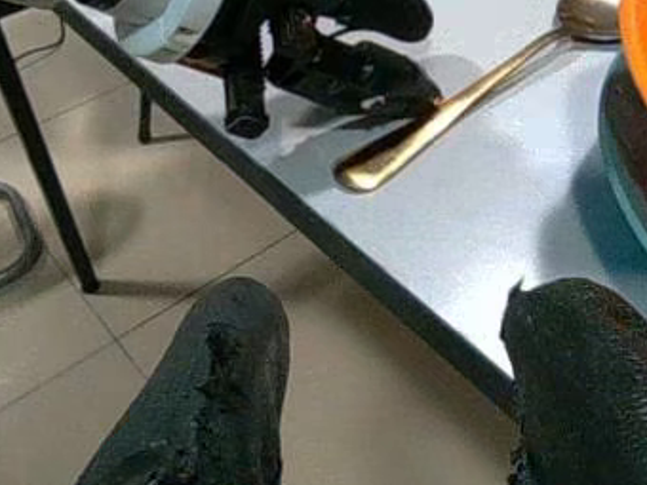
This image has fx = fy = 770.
**Question:** How far do you reckon the point at x=23, y=322 is from the point at x=503, y=174 in centimeters?
**Answer:** 99.6 cm

**Question:** Is the point at x=373, y=122 or is the point at x=23, y=322 the farther one from the camera?
**Answer:** the point at x=23, y=322

**Question:** For this image, is the camera closer to the point at x=621, y=360 or not, when compared with the point at x=503, y=174? Return a boolean.
**Answer:** true

**Question:** Measure how far the point at x=373, y=122 and the point at x=12, y=250 are from each other. Measure in centimeters.
**Answer:** 107.6 cm

**Question:** What's the spatial distance between the point at x=465, y=175 and the point at x=621, y=360 in centimeters?
**Answer:** 20.1 cm

**Question:** The point at x=465, y=175: less than 61 cm from camera? Return a boolean.
**Answer:** true

**Question:** Depth of the point at x=162, y=413 from the viewer in centimeters?
**Answer:** 6.8 cm

**Question:** From where this photo was taken, how far away is the point at x=12, y=250 in centimeters?
**Answer:** 123.3 cm

